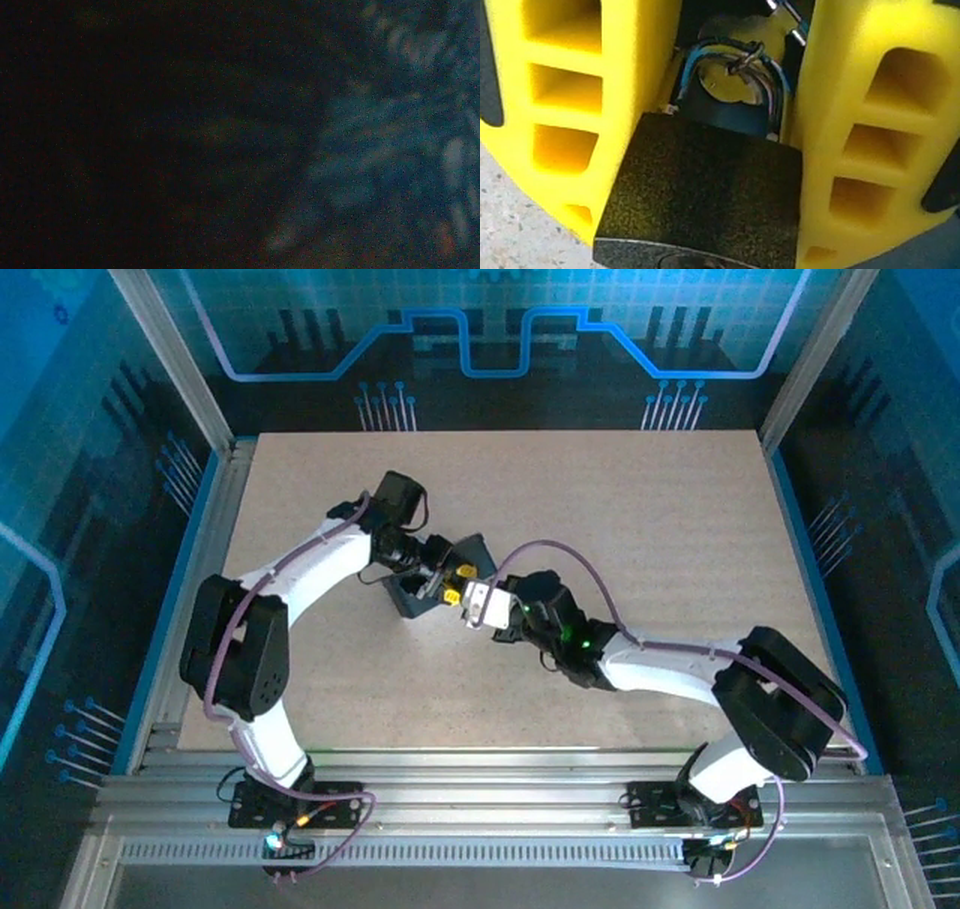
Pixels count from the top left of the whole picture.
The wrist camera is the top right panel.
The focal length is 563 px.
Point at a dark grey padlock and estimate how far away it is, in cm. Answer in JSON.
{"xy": [704, 201], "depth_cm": 7.7}
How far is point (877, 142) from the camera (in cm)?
7.9
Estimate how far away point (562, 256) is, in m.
0.22
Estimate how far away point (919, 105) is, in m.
0.07
